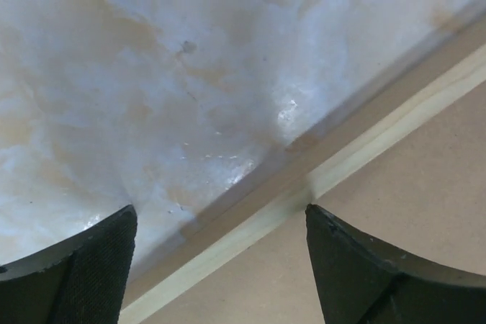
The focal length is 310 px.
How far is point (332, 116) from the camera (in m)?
0.139
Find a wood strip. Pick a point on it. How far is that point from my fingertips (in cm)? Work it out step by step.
Where the fingertips would meet: at (221, 213), depth: about 14.9 cm
Wood strip: at (484, 48), depth: about 11.8 cm
Forward = object depth - fingertip depth = 11.8 - 14.9 = -3.1 cm
Right of the fingertips: about 10.1 cm
Down from the fingertips: about -6.7 cm
Distance = sqrt(forward^2 + right^2 + down^2) = sqrt((-3.1)^2 + 10.1^2 + (-6.7)^2) = 12.5 cm
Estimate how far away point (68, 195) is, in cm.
14.3
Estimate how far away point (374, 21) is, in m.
0.120
